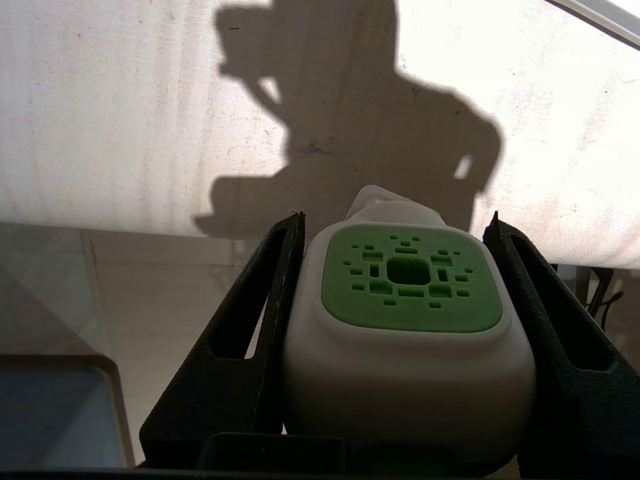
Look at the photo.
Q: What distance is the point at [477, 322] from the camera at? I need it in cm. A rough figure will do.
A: 7 centimetres
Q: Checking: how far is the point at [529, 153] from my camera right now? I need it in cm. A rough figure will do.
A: 19 centimetres
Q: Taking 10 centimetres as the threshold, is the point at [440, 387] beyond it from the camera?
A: no
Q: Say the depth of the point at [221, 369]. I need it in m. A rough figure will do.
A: 0.08 metres
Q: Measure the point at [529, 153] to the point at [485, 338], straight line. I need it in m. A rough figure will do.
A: 0.15 metres
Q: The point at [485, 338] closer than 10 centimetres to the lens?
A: yes
